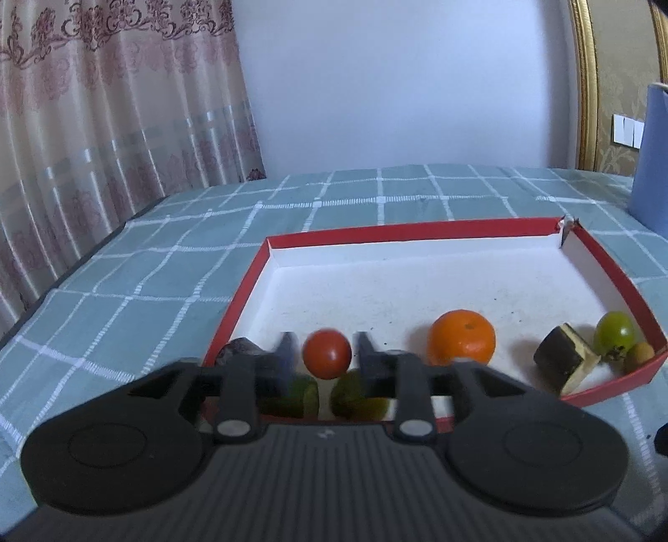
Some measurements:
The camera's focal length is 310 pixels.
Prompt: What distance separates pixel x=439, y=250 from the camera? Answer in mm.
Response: Estimated at 284 mm.

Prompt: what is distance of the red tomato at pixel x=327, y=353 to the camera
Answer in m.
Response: The camera is 0.139 m from the red tomato at pixel x=327, y=353.

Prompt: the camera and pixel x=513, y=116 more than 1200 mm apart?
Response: no

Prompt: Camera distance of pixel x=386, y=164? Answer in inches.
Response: Pixel x=386, y=164 sits about 42.1 in away.

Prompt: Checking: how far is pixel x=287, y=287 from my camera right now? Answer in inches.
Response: 11.1 in, roughly.

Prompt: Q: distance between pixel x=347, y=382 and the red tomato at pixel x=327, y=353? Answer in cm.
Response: roughly 2.3 cm

